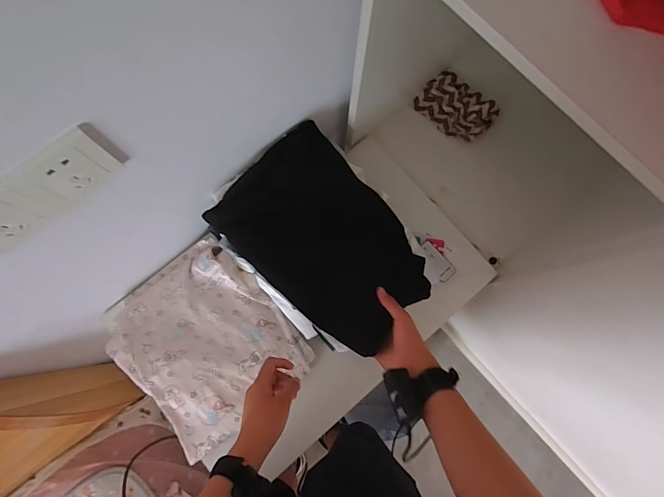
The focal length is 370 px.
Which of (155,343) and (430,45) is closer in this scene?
(155,343)

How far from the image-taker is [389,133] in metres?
0.848

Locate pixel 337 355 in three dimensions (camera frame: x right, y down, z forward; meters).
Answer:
(0.010, 0.205, 0.714)

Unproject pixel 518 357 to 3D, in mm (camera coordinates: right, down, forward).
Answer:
(548, 321, 1095)

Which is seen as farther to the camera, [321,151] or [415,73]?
[415,73]

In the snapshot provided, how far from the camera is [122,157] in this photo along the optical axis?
1.410 feet

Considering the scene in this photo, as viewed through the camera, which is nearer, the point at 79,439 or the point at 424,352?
the point at 424,352

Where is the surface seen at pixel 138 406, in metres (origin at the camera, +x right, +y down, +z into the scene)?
(-0.518, 0.424, 0.991)

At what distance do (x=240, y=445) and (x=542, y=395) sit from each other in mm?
992

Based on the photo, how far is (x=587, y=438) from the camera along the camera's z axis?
3.387 ft

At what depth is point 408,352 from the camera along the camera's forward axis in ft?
1.835

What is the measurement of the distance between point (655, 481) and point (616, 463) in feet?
0.407

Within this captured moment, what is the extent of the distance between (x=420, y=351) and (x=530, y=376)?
746 mm

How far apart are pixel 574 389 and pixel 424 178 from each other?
68.8cm

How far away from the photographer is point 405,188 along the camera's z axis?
76.6cm

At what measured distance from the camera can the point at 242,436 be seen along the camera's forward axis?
0.490 metres

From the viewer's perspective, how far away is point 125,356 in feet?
2.258

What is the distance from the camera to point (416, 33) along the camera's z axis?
0.800 metres

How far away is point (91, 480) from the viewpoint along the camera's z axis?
0.848 metres

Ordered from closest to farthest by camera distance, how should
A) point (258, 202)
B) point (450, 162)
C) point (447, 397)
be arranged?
point (447, 397) < point (258, 202) < point (450, 162)

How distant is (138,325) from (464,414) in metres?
0.589

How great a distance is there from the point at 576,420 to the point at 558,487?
1.478 ft

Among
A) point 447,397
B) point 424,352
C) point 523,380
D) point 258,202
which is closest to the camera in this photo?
point 447,397
